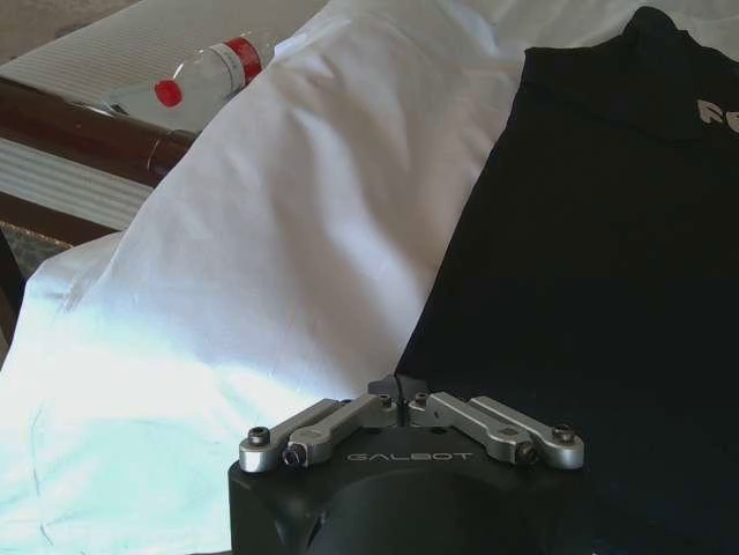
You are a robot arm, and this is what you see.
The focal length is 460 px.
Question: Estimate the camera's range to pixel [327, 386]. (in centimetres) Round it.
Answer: 22 centimetres

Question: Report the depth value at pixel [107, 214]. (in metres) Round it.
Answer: 0.54 metres

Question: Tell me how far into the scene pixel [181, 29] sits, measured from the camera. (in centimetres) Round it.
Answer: 78 centimetres

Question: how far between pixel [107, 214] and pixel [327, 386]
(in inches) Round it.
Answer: 18 inches

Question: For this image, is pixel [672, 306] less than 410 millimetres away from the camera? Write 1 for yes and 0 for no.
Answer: 1

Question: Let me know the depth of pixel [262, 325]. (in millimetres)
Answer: 223 millimetres

